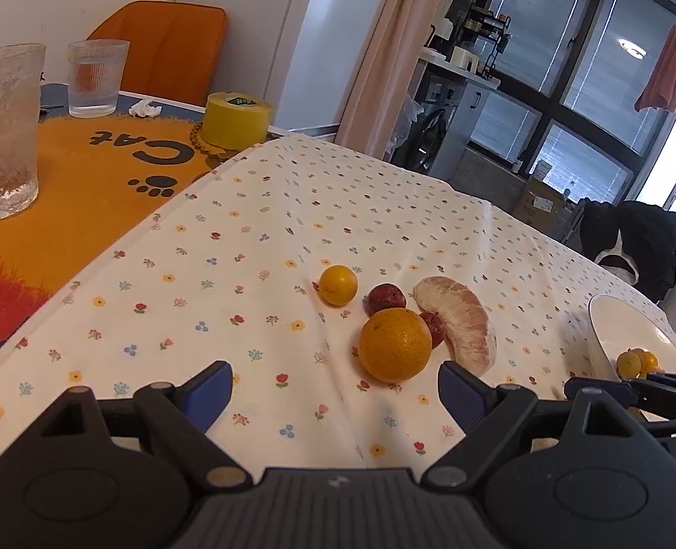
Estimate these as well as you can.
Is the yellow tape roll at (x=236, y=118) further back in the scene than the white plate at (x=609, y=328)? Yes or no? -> Yes.
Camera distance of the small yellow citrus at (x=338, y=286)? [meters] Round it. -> 0.24 m.
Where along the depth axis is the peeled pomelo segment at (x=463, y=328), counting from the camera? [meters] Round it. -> 0.25 m.
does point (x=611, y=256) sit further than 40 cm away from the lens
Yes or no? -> Yes.
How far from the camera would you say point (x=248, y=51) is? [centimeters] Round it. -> 82 cm.
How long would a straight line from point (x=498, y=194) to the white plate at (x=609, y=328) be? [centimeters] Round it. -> 251 cm.
